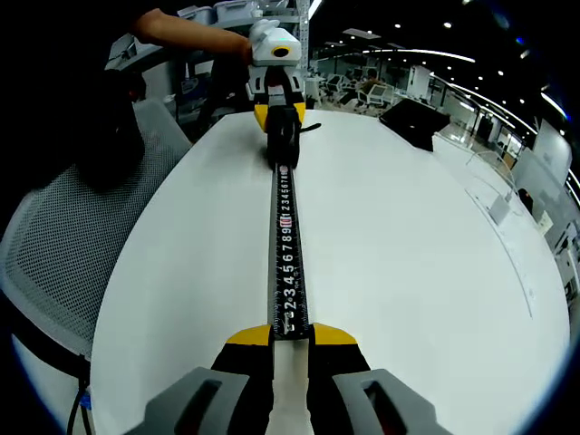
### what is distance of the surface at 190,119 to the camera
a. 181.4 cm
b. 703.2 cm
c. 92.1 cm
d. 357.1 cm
c

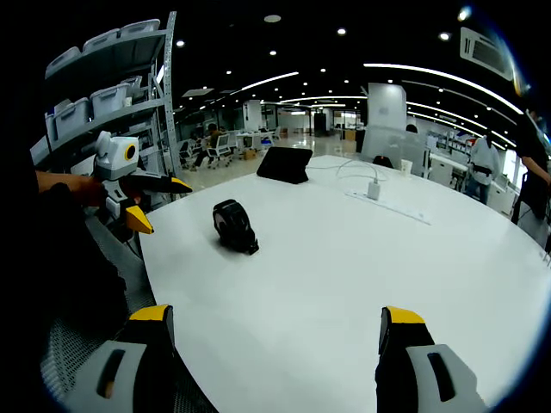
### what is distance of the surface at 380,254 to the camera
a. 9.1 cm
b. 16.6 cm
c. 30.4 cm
c

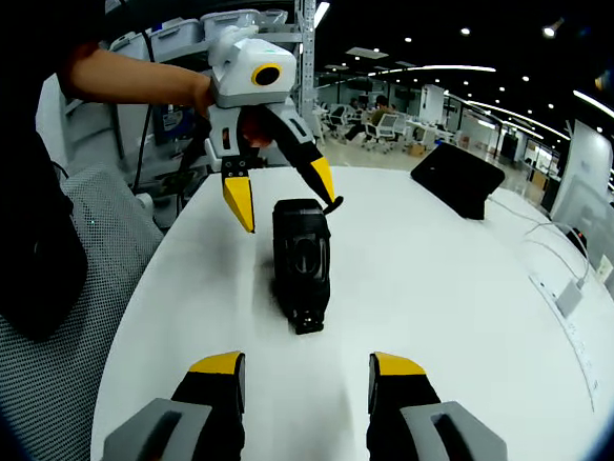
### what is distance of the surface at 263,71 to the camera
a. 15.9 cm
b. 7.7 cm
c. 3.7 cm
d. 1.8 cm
a

